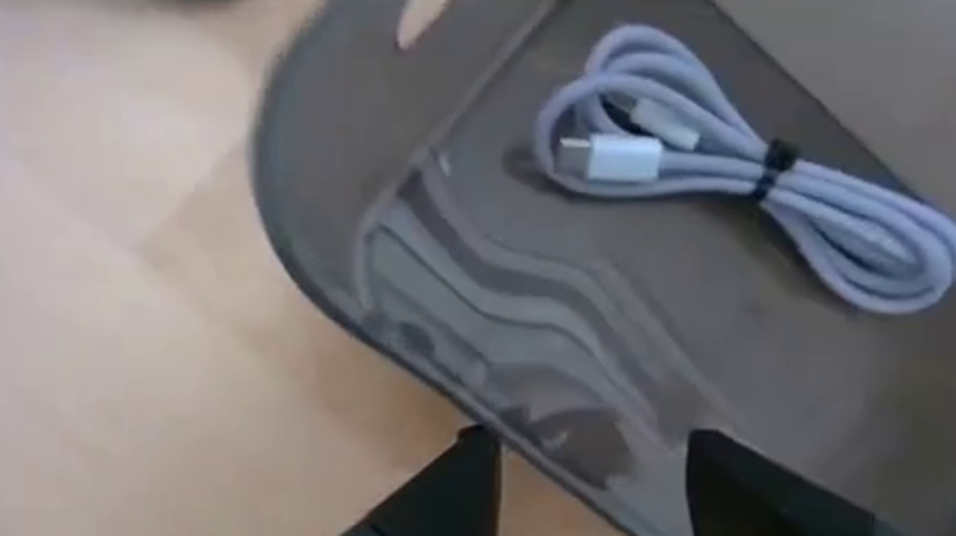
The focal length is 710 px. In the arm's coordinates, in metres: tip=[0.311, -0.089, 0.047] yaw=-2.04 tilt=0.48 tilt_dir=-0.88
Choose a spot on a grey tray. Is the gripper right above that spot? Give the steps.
Grey tray: at (615, 325)
Spot straight below the gripper: (529, 463)
Offset right in the picture ≈ 0.021 m
Offset up in the picture ≈ 0.031 m
Picture right, in the arm's axes = (cos(yaw), sin(yaw)) = (cos(-2.04), sin(-2.04)) = (-0.452, -0.892)
Picture up, in the arm's axes = (-sin(yaw), cos(yaw)) = (0.892, -0.452)
Move = offset right · picture right + offset up · picture up = 0.021 · (-0.452, -0.892) + 0.031 · (0.892, -0.452) = (0.018, -0.033) m
New position = tip + move = (0.311, -0.089) + (0.018, -0.033) = (0.329, -0.122) m
Distance to move = √(0.018² + (-0.033)²) = 0.038 m
Lined up (within 0.02 m)? 0.038 ≥ 0.02, so no
